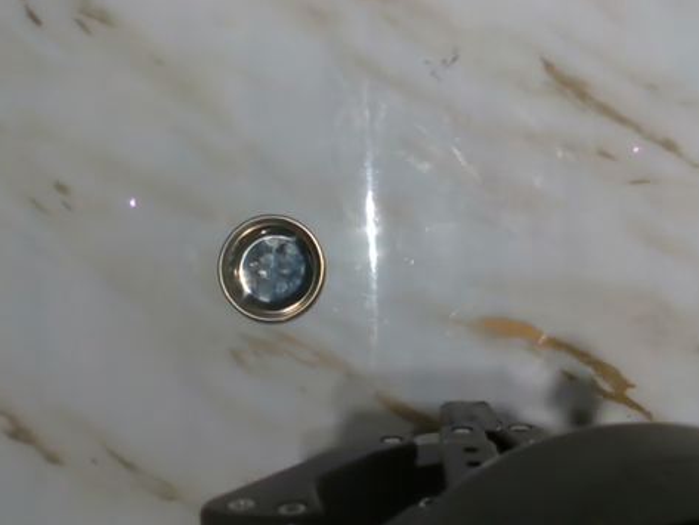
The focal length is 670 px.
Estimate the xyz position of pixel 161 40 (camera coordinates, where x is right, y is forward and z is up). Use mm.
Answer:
(-113, 405, 134)

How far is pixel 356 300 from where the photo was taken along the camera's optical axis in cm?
39.0

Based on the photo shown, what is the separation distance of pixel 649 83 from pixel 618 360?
16.2cm

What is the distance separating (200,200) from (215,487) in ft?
0.548

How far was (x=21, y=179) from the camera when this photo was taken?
40.2 cm

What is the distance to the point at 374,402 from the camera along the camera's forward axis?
15.20 inches

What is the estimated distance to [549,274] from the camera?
38.8 cm

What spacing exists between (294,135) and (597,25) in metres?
0.190

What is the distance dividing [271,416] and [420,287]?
0.114 meters

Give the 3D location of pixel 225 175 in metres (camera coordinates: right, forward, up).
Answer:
(-0.074, 0.398, 0.052)

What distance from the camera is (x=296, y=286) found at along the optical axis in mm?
391

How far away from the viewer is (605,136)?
0.392m

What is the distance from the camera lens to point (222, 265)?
393 mm

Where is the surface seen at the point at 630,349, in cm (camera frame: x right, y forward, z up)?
(16.1, 38.3, -5.0)

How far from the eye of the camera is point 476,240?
39.1 centimetres

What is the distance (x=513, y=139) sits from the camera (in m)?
0.394

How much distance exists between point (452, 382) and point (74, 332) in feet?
0.733

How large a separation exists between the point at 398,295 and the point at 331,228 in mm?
55
